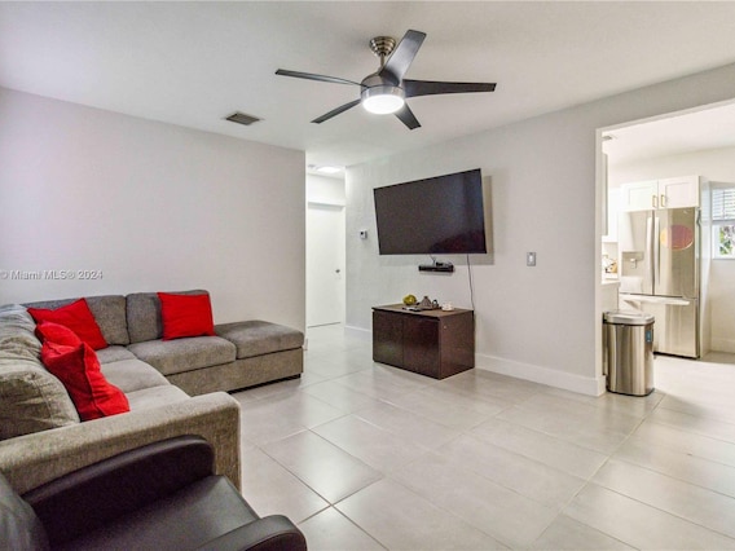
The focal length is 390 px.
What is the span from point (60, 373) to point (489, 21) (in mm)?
2754

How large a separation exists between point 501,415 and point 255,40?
10.0 feet

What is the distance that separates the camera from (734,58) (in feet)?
9.01

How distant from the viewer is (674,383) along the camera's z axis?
12.5 feet

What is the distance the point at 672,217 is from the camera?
4.90 metres

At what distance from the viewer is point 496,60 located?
8.78ft

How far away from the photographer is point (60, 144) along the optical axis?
3.25m

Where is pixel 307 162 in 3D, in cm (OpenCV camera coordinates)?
(-86, -160, 553)

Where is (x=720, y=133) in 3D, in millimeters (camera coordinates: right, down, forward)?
(3793, -1529, 4430)

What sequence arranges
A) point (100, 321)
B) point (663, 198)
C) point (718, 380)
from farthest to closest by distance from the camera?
point (663, 198)
point (718, 380)
point (100, 321)

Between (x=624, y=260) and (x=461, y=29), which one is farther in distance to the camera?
(x=624, y=260)

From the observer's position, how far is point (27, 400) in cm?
130

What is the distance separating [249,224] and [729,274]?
581 cm

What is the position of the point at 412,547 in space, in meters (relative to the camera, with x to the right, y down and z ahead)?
(0.18, 1.13, 1.65)

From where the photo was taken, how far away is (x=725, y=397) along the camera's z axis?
11.2ft

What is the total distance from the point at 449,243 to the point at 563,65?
192cm

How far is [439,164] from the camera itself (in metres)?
4.65

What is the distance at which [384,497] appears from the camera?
1990mm

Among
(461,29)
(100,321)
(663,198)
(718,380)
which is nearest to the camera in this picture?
(461,29)

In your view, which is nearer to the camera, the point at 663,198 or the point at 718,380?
the point at 718,380

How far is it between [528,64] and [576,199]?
53.3 inches

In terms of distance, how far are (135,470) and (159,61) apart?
253cm

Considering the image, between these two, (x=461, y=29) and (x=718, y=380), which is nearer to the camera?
(x=461, y=29)
